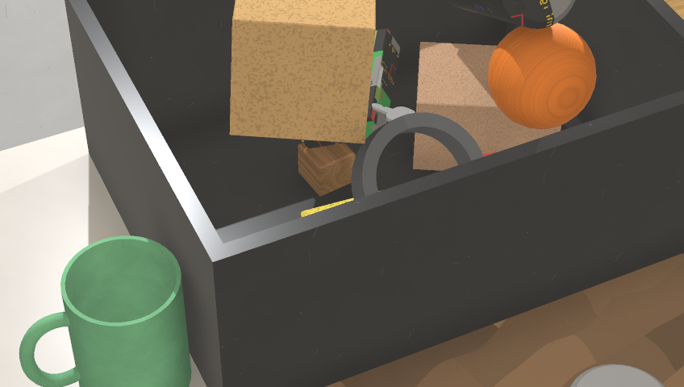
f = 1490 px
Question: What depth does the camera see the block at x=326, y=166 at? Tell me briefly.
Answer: Roughly 117.1 cm.

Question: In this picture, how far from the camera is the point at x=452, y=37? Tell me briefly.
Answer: About 131.0 cm from the camera.

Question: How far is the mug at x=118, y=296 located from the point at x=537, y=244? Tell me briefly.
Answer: Best guess: 30.0 cm.

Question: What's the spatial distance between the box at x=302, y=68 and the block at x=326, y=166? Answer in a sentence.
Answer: I get 16.2 cm.

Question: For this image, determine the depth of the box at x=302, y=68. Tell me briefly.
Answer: Estimated at 102.3 cm.

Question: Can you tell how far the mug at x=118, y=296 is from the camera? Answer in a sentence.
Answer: It's about 106.0 cm away.

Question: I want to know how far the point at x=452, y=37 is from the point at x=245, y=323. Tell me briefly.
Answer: About 43.4 cm apart.

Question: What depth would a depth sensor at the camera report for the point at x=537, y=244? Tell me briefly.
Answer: 106.1 cm.

